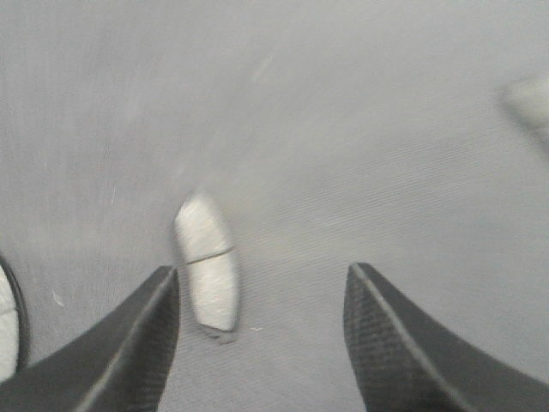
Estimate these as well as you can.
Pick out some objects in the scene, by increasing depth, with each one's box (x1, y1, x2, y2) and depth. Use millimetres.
1. white object: [175, 191, 239, 331], 335 mm
2. white object: [504, 76, 549, 130], 433 mm

